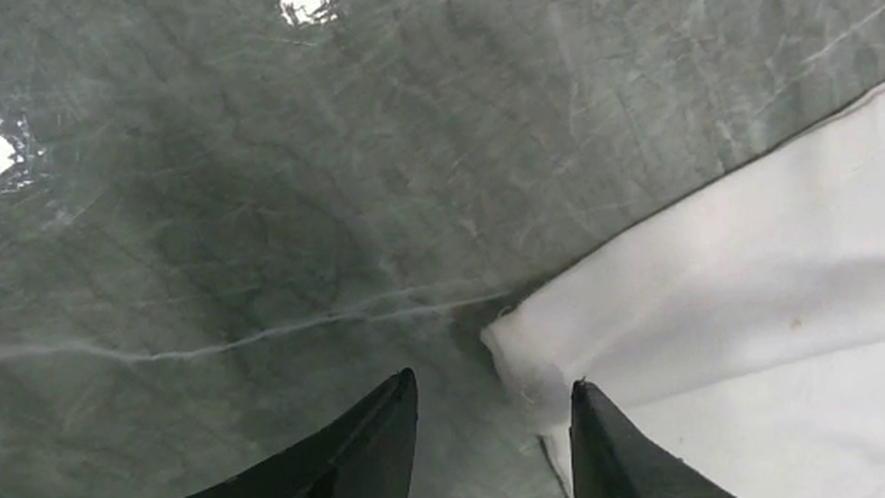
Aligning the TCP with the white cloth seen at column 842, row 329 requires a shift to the right.
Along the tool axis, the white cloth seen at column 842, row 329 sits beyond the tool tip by 6.7 centimeters.
